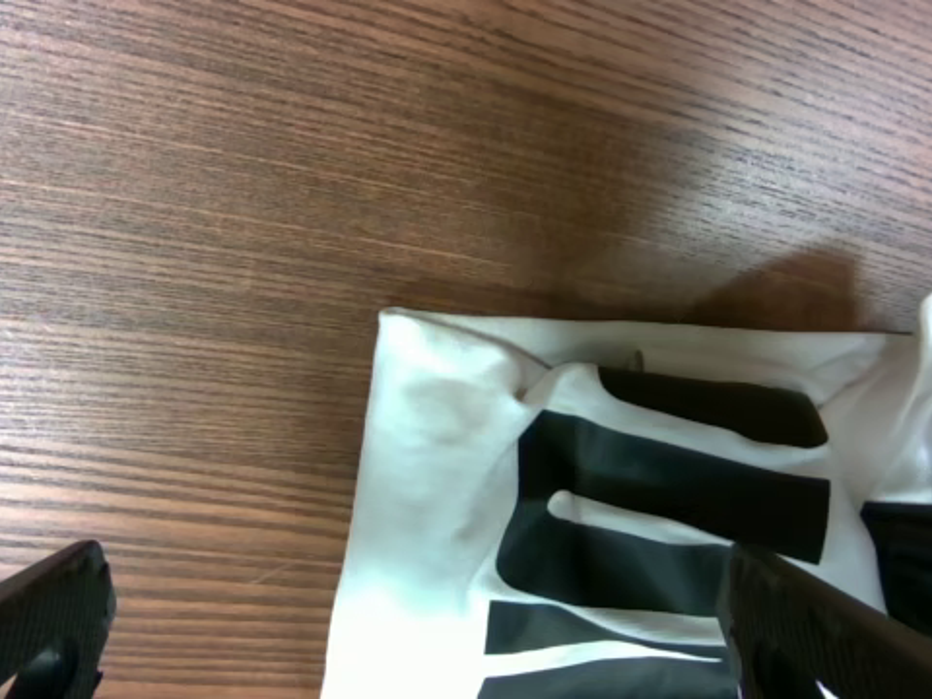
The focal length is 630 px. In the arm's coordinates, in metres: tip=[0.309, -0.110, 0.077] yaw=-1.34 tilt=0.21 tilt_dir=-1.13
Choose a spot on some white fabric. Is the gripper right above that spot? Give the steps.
White fabric: pixel (917, 395)
Going straight down, the gripper lands at: (351, 344)
Offset right in the image ≈ 0.164 m
Offset up in the image ≈ -0.016 m
Image right, in the arm's axes = (cos(yaw), sin(yaw)) = (cos(-1.34), sin(-1.34)) = (0.229, -0.973)
Image up, in the arm's axes = (-sin(yaw), cos(yaw)) = (0.973, 0.229)
Move = offset right · image right + offset up · image up = 0.164 · (0.229, -0.973) + (-0.016) · (0.973, 0.229) = (0.022, -0.163) m
New position = tip + move = (0.309, -0.110) + (0.022, -0.163) = (0.331, -0.273) m
Distance to move = √(0.022² + (-0.163)²) = 0.164 m
Lined up (within 0.02 m)? 0.164 ≥ 0.02, so no
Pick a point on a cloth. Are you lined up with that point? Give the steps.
Cloth: pixel (571, 474)
Going straight down, the gripper lands at: (351, 344)
Offset right in the image ≈ 0.055 m
Offset up in the image ≈ -0.028 m
Image right, in the arm's axes = (cos(yaw), sin(yaw)) = (cos(-1.34), sin(-1.34)) = (0.229, -0.973)
Image up, in the arm's axes = (-sin(yaw), cos(yaw)) = (0.973, 0.229)
Move = offset right · image right + offset up · image up = 0.055 · (0.229, -0.973) + (-0.028) · (0.973, 0.229) = (-0.015, -0.060) m
New position = tip + move = (0.309, -0.110) + (-0.015, -0.060) = (0.294, -0.170) m
Distance to move = √((-0.015)² + (-0.060)²) = 0.062 m
Lined up (within 0.02 m)? 0.062 ≥ 0.02, so no
